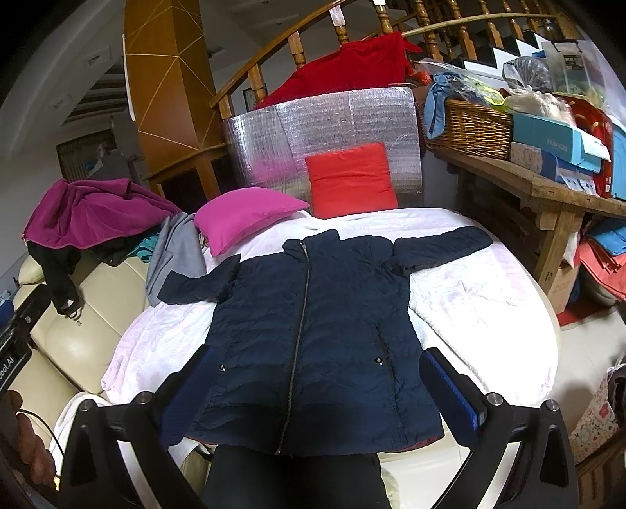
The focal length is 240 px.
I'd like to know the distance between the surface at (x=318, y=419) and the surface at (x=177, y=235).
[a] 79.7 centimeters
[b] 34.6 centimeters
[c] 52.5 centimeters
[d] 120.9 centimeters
a
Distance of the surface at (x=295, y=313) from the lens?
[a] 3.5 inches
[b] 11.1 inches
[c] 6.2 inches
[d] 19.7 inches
d
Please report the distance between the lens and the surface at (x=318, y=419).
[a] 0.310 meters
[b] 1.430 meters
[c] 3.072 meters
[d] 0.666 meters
a
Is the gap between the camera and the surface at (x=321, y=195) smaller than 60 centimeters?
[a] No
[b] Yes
a
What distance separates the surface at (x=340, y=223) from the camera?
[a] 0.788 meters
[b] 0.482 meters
a
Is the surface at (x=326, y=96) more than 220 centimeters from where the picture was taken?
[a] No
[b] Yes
a
